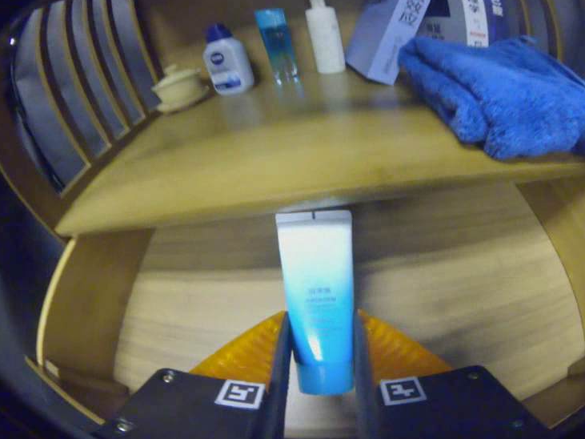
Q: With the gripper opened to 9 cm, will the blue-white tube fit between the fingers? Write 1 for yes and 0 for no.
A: 1
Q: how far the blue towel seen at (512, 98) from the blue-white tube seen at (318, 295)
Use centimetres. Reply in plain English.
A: It's about 17.8 cm.
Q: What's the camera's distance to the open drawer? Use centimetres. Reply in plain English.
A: About 21.4 cm.
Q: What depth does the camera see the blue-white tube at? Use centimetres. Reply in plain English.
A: Approximately 13.7 cm.
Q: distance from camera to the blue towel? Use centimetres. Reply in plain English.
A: Its depth is about 11.0 cm.
